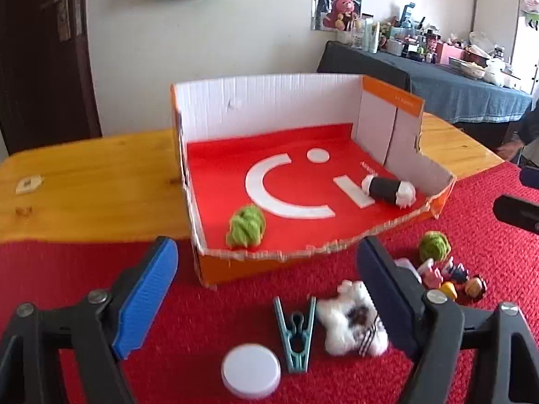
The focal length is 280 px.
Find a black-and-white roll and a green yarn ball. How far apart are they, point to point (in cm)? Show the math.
Black-and-white roll: at (389, 189), depth ~ 29.2 cm
Green yarn ball: at (247, 232), depth ~ 22.9 cm
Gap in the image plane ~ 15.5 cm
Depth gap = 29.2 - 22.9 = 6.3 cm
Total distance = sqrt(gap in the image plane**2 + depth gap**2) = sqrt(15.5**2 + 6.3**2) = 16.7 cm
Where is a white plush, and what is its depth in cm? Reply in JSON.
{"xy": [353, 319], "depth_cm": 17.7}
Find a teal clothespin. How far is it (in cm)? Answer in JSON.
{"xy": [295, 326], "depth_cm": 17.4}
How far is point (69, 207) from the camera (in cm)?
28.6
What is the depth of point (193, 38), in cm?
123.3
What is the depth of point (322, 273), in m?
0.23
